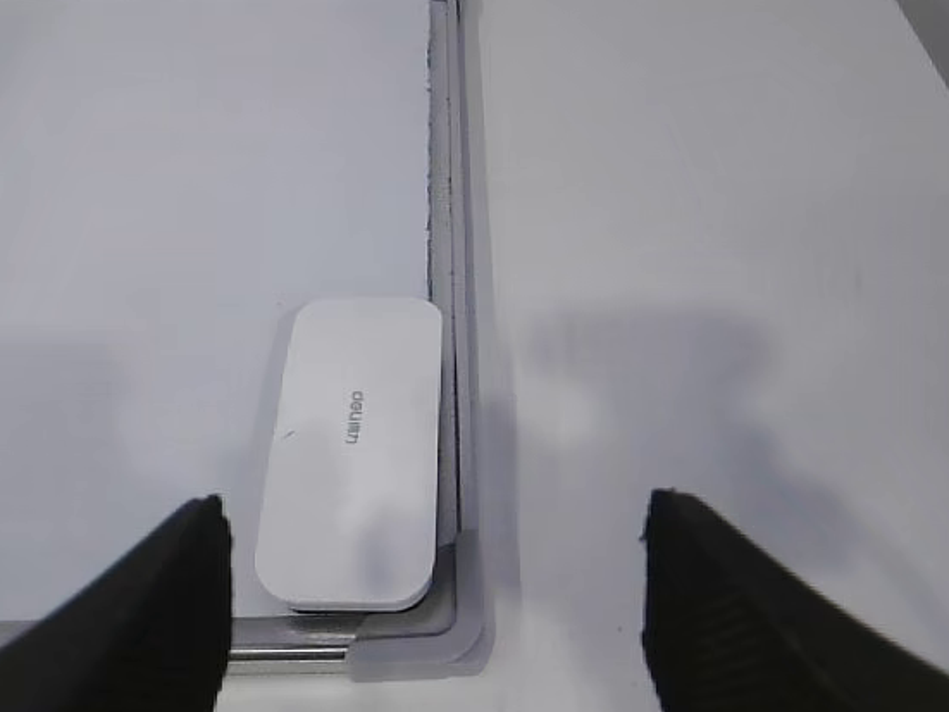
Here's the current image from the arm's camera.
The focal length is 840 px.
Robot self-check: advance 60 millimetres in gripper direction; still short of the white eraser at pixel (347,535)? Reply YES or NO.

YES

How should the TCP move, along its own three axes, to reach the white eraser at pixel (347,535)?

left: 27 millimetres; down: 97 millimetres; forward: 139 millimetres

